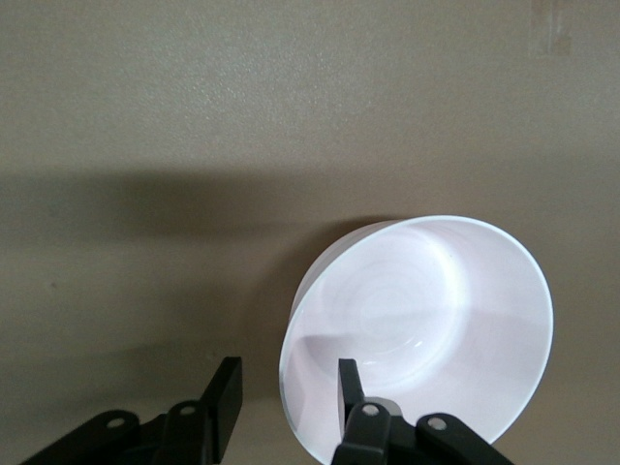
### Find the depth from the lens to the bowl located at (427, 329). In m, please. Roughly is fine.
0.20 m

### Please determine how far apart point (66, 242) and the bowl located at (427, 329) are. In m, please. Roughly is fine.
0.18 m

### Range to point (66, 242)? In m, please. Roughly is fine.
0.16 m

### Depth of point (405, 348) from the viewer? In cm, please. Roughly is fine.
20 cm

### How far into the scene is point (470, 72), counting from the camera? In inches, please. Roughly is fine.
7 in

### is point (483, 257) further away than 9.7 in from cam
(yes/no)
no

